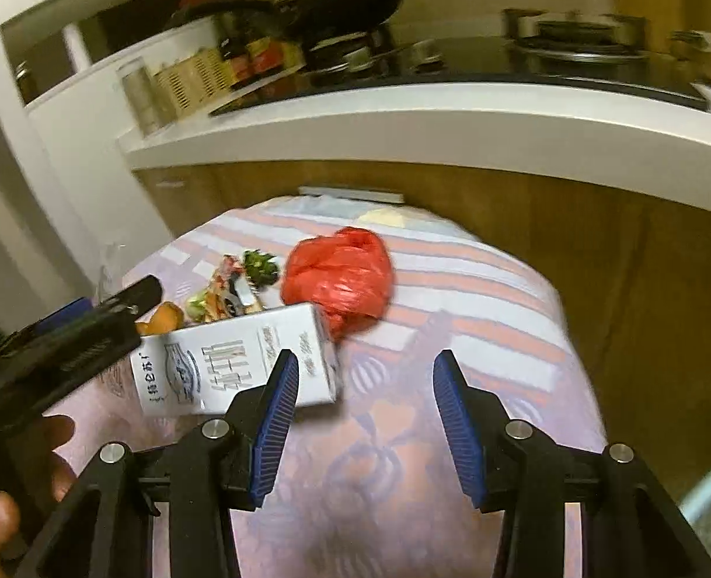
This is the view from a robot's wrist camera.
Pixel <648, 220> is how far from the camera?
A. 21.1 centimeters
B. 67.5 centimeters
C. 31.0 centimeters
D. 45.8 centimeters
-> A. 21.1 centimeters
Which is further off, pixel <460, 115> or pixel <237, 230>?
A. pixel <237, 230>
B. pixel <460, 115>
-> A. pixel <237, 230>
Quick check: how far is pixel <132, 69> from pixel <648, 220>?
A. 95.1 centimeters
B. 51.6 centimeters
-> A. 95.1 centimeters
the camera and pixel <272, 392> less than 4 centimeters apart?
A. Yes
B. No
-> B. No
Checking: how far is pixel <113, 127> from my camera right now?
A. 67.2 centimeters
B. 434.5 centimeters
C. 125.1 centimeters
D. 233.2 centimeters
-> A. 67.2 centimeters
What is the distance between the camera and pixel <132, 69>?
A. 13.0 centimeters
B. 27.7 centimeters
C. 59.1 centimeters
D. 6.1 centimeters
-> C. 59.1 centimeters
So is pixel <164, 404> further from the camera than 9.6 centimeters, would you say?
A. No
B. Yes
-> B. Yes
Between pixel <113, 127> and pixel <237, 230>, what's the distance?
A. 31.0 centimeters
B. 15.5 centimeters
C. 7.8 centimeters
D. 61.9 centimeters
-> D. 61.9 centimeters
